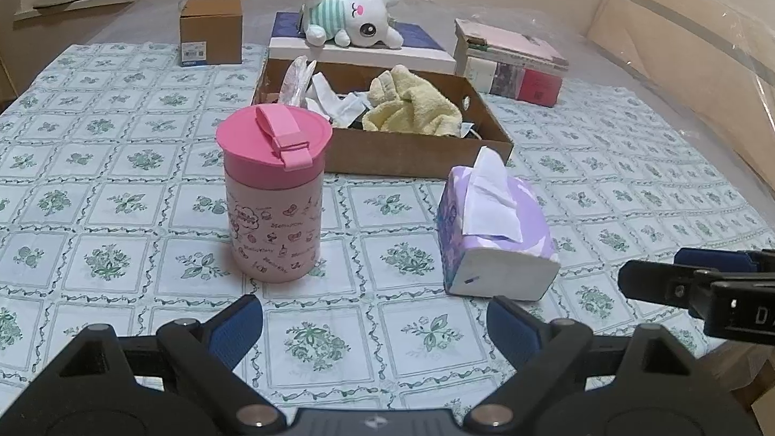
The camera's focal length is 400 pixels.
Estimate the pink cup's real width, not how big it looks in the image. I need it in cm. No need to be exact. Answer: 8cm
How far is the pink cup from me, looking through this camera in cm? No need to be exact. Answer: 29cm
